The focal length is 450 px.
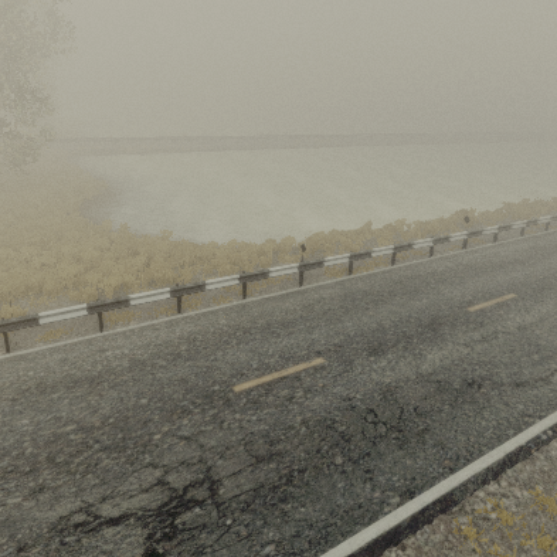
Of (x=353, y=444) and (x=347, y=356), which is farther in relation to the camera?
(x=347, y=356)

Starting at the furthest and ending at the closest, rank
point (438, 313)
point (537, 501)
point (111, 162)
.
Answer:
point (111, 162)
point (438, 313)
point (537, 501)

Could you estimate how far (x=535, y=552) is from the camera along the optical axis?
6928mm

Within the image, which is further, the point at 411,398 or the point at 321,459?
the point at 411,398

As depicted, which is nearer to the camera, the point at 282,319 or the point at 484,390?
the point at 484,390

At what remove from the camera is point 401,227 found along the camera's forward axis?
800 inches

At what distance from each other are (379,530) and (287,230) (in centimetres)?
1591

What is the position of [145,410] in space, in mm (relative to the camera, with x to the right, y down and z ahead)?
(-2473, 2392, 8872)

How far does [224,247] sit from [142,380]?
8.20 metres

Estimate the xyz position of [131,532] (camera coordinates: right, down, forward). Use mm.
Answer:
(-2014, 3423, 6741)

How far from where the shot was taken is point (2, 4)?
20514 mm

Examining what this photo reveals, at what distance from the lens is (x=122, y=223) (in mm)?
21036

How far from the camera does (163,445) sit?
8.12m

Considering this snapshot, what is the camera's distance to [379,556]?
676cm

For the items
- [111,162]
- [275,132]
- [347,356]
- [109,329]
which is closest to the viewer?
[347,356]

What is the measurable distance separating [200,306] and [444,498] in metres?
7.93

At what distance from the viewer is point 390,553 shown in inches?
268

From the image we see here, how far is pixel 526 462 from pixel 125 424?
7135mm

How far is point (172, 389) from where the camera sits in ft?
31.1

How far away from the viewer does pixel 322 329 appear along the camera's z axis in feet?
38.7

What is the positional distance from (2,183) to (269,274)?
2024 cm

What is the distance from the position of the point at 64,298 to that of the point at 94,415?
5886mm

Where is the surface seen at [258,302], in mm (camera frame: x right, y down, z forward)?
(-558, 618, 13259)
